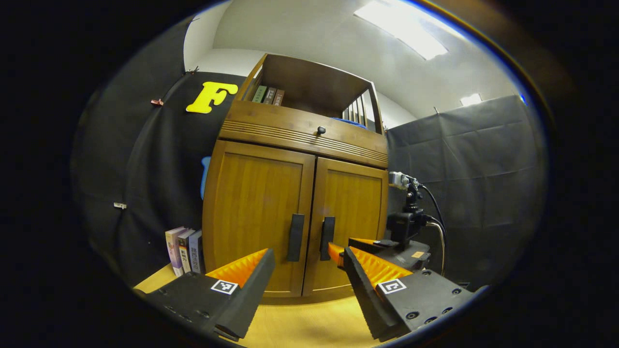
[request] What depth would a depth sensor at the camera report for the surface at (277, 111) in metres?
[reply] 0.432
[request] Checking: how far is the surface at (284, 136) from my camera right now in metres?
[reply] 0.415
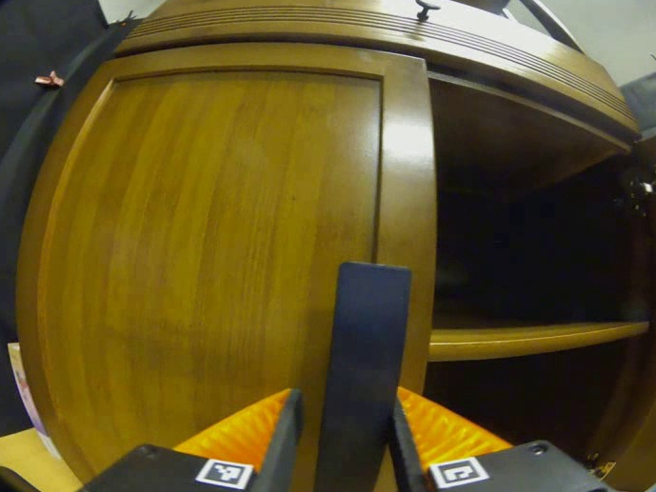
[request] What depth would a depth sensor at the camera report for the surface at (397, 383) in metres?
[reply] 0.108
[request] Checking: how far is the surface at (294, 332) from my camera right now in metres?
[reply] 0.144
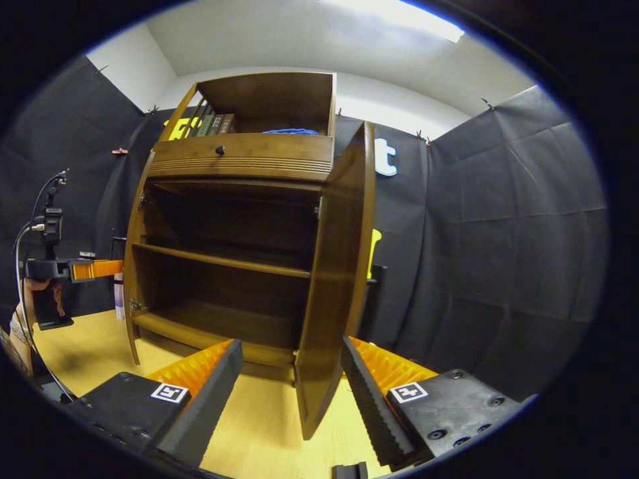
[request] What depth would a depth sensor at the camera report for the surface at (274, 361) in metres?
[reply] 0.528
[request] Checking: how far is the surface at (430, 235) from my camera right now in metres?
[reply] 0.999
